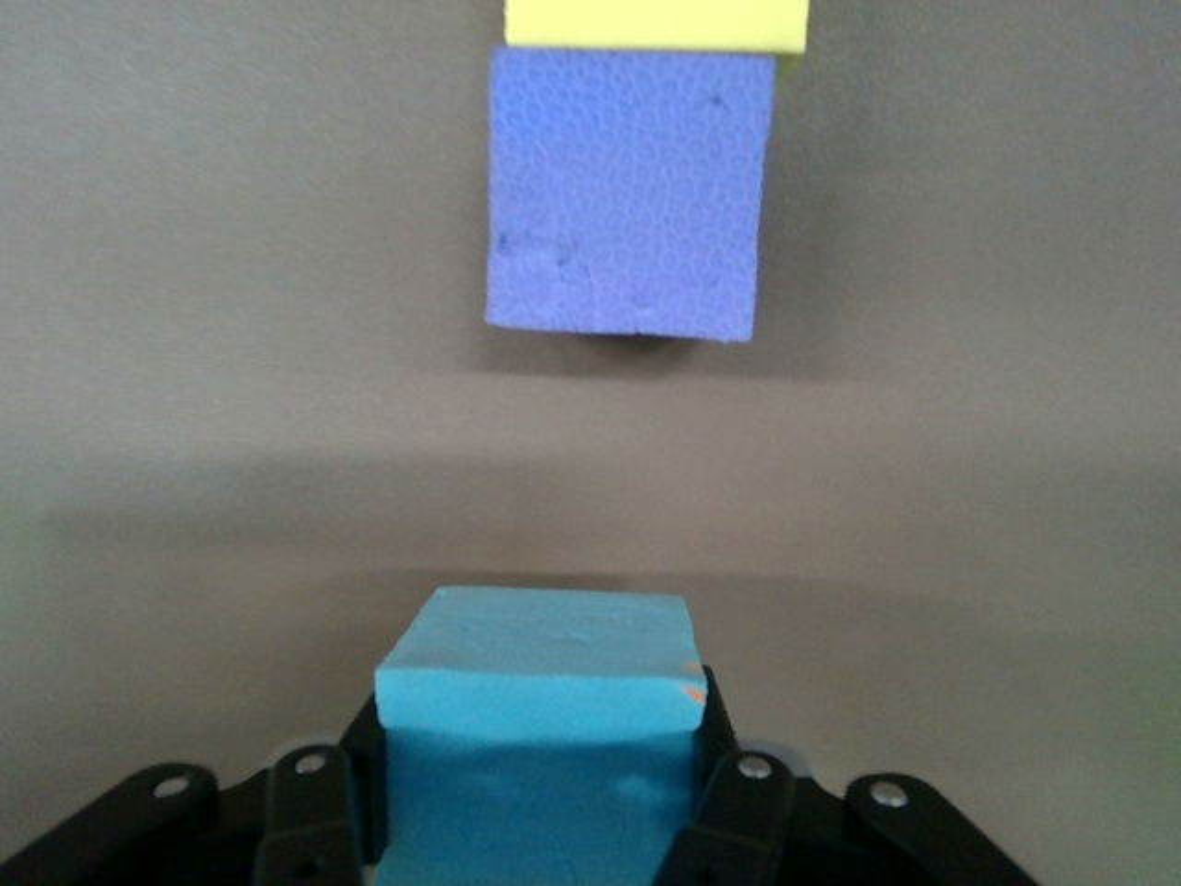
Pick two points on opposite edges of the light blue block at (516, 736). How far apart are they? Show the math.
True size ≈ 5.5 cm
Edges: (388, 736), (692, 736)
Apparent size = 692 - 388 = 304 px
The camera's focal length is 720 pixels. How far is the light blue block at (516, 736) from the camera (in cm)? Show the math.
Distance = focal length × true size / apparent size = 720 × 5.5 / 304 = 13.0 cm
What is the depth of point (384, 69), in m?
0.21
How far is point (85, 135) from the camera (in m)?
0.22
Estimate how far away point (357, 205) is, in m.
0.22
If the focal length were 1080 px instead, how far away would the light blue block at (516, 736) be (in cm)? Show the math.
Distance = focal length × true size / apparent size = 1080 × 5.5 / 304 = 19.5 cm
